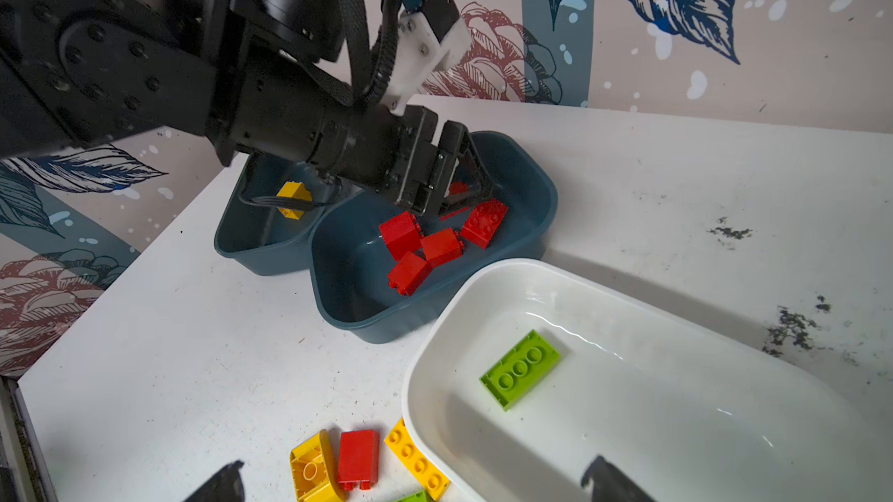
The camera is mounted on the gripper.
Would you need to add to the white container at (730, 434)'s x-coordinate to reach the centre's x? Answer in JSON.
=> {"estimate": "no"}
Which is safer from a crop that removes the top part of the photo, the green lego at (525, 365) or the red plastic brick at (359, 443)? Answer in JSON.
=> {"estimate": "the red plastic brick"}
